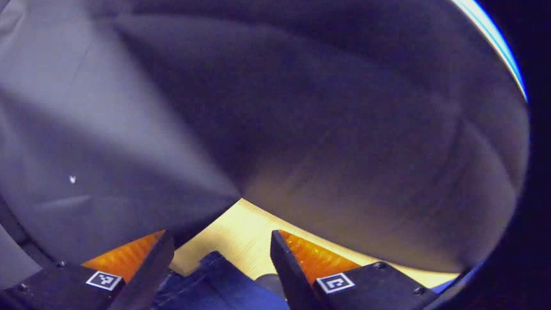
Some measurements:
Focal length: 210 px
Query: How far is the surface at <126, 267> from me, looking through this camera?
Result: Roughly 6.8cm.
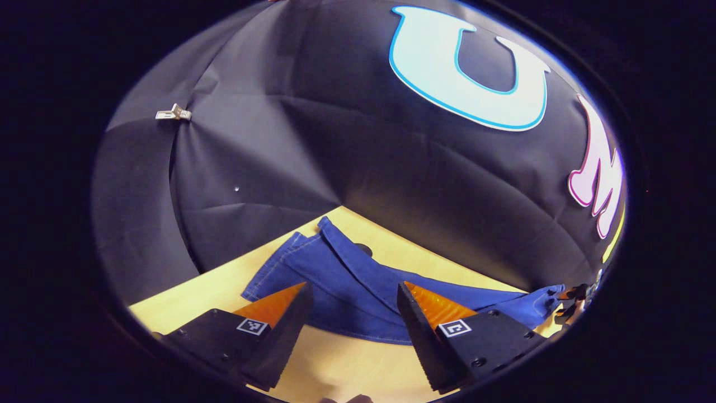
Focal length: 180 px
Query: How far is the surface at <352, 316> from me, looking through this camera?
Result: Roughly 20.9cm.
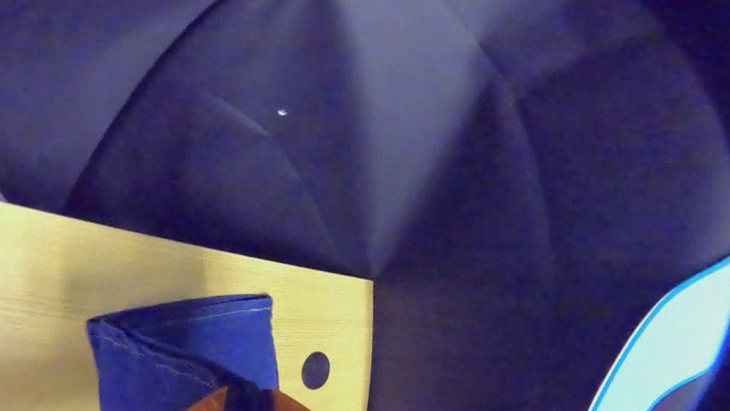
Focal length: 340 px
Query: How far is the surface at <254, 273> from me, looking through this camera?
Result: Roughly 36.2cm.
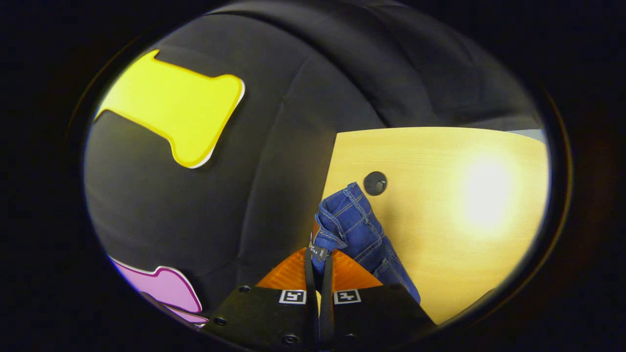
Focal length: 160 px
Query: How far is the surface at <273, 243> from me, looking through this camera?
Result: Roughly 26.5cm.
